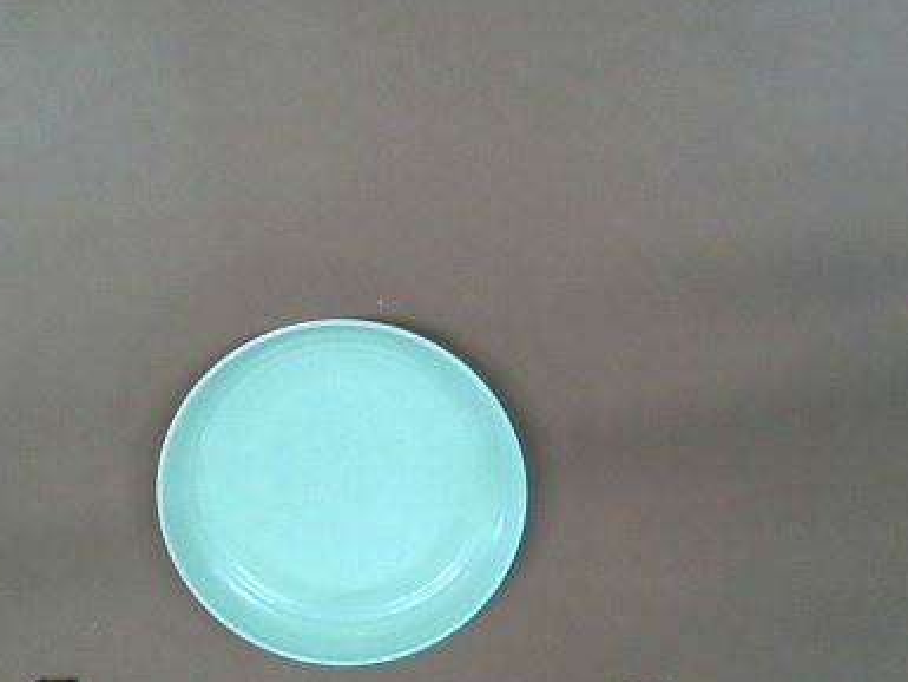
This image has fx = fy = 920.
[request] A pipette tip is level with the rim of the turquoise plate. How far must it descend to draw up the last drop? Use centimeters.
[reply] 1.7 cm
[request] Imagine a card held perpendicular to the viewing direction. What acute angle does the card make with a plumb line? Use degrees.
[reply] 78°
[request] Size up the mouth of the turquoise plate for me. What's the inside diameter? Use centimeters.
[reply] 18.6 cm
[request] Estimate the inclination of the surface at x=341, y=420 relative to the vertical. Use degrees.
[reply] 89°
